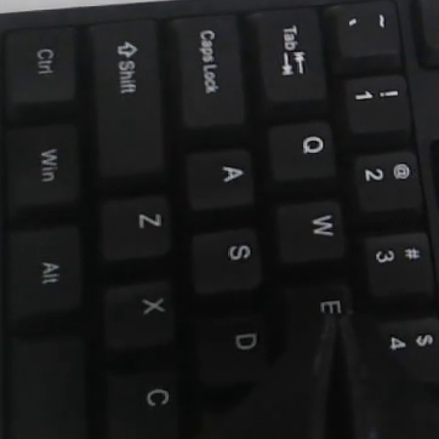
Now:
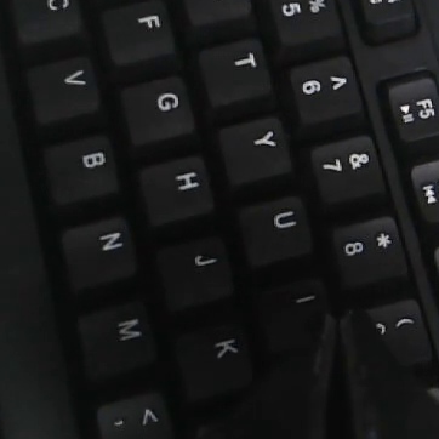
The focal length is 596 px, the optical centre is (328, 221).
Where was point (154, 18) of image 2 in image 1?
hidden
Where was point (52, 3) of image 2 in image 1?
[152, 396]
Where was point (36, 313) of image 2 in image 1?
out of view
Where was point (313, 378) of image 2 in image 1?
on the gripper
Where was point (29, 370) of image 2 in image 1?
out of view
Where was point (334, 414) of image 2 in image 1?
on the gripper
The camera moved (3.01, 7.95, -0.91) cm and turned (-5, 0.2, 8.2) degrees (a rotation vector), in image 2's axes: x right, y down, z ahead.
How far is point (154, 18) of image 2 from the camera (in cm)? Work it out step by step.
Same point in image 1: hidden, so can't triangulate
Depth by eye ≈ 13.6 cm
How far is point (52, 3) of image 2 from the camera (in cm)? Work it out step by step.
Same point in image 1: (152, 396)
Lens distortion: small
With the camera's turn undone = (152, 396) rotated by (5, -0.2, -8.2) degrees = (176, 364)
Parallax in y = 364 − 3 = 361 px
Pixels from centre = 364 − 221 = 143 px
Depth = (focal length × move down − pixels from centre × move ahead) ÷ parallax = (596 × 7.95 − 143 × (-0.91)) ÷ 361 = (4738.2 − (-130.13)) ÷ 361 = 4868.33 ÷ 361 = 13.5 cm
